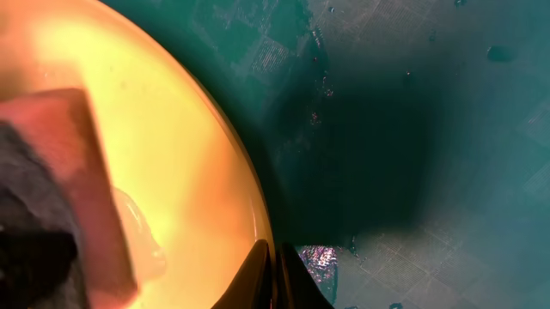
Query: How far are the tips of the gripper jaws from the sponge @ column 51, row 189 (centimetres)?
Result: 9.8cm
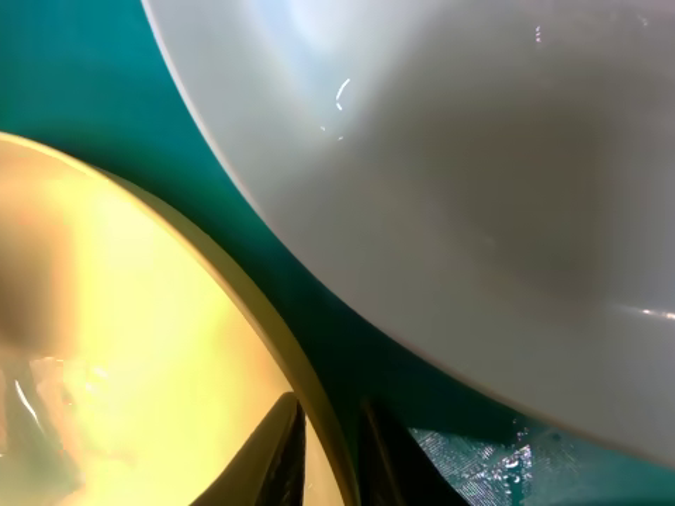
Query: How far are the tips of the gripper jaws from the shiny round yellow plate @ column 51, row 309 (centimetres)?
Result: 8.2cm
